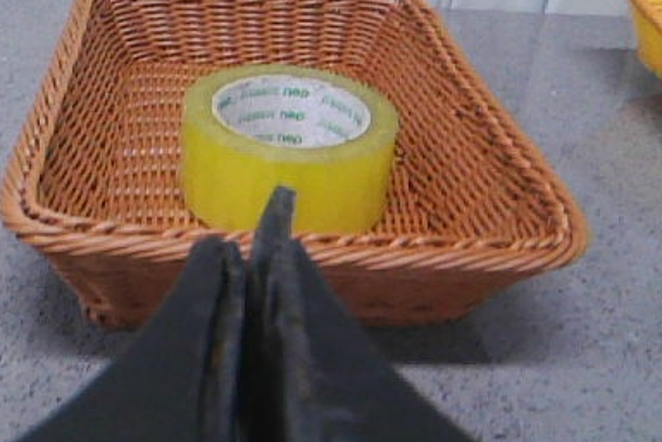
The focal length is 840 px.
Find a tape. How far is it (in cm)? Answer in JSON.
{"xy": [311, 130], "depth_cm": 47.1}
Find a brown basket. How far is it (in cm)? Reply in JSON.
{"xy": [480, 216], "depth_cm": 41.1}
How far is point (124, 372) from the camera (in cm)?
8.2
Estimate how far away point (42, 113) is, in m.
0.405
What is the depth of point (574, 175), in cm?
53.0
